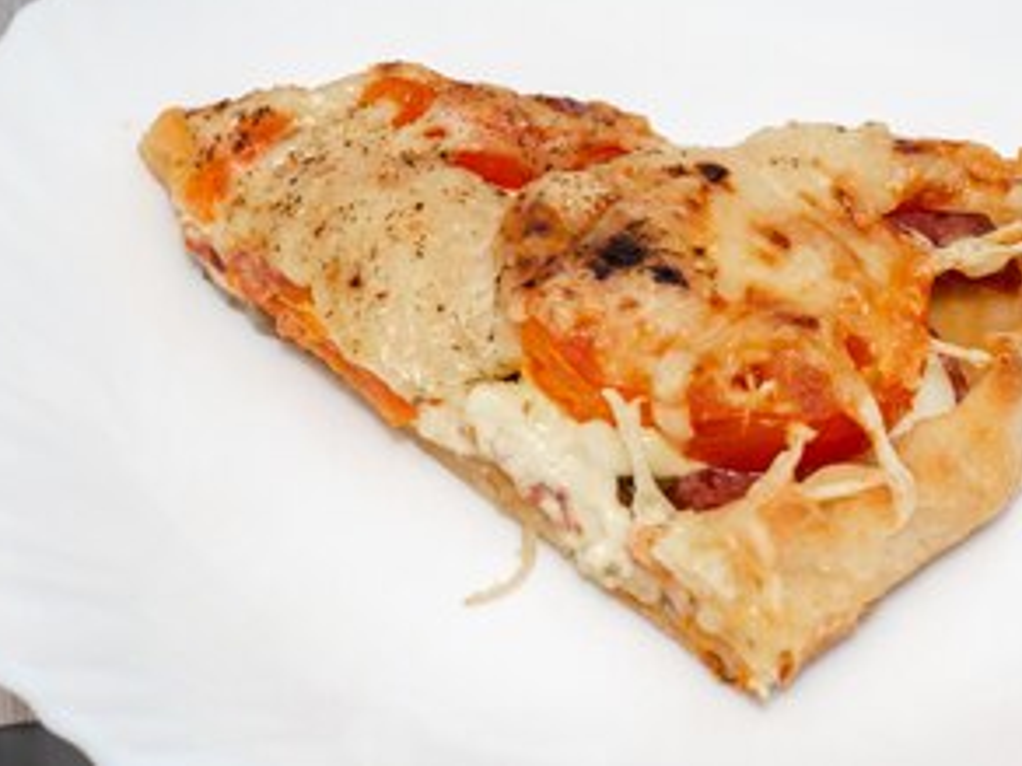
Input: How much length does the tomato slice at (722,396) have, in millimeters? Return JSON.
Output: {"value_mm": 56}
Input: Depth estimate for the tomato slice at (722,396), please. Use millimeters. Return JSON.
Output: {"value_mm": 625}
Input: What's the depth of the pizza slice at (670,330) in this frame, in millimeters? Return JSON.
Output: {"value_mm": 630}
